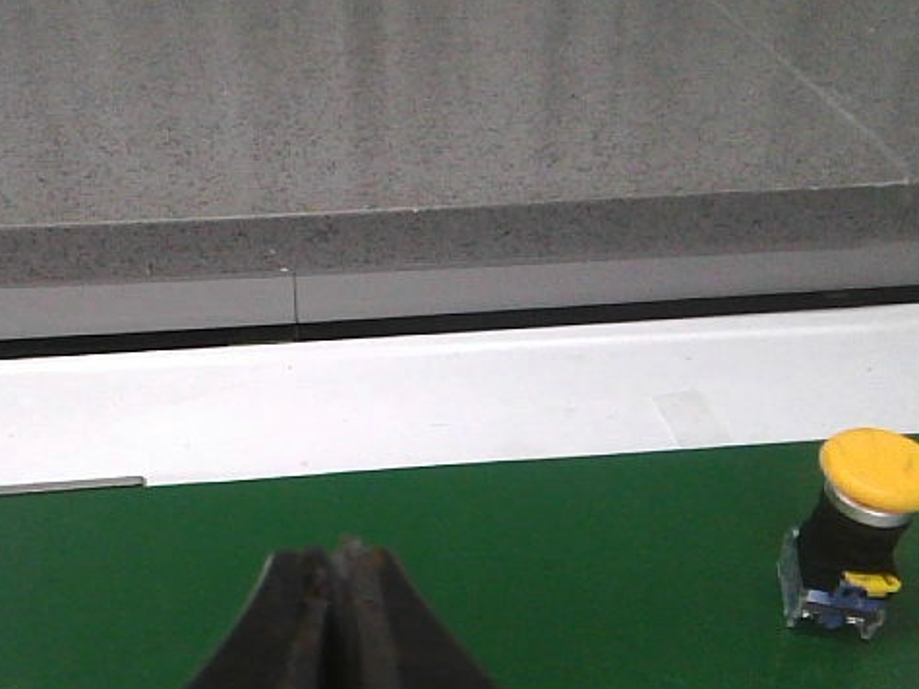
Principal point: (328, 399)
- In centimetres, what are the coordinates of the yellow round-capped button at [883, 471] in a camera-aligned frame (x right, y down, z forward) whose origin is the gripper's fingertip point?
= 19.3, -0.8, 21.8
